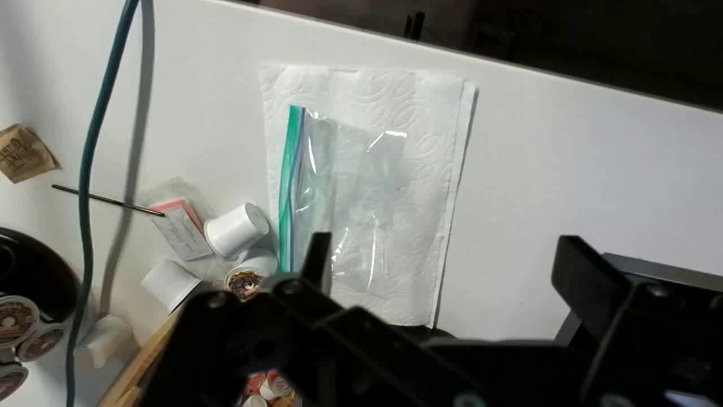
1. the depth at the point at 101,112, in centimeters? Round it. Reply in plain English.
In this image, the depth of the point at 101,112 is roughly 38 centimeters.
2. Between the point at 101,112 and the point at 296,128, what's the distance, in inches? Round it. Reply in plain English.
Measured in 3D, the distance from the point at 101,112 to the point at 296,128 is 7 inches.
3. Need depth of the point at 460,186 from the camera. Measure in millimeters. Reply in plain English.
Relative to the camera, the point at 460,186 sits at a depth of 399 millimeters.
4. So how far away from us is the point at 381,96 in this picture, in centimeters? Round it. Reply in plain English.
From the lens, the point at 381,96 is about 37 centimeters away.
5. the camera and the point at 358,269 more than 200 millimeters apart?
yes
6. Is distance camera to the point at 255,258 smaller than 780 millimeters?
yes
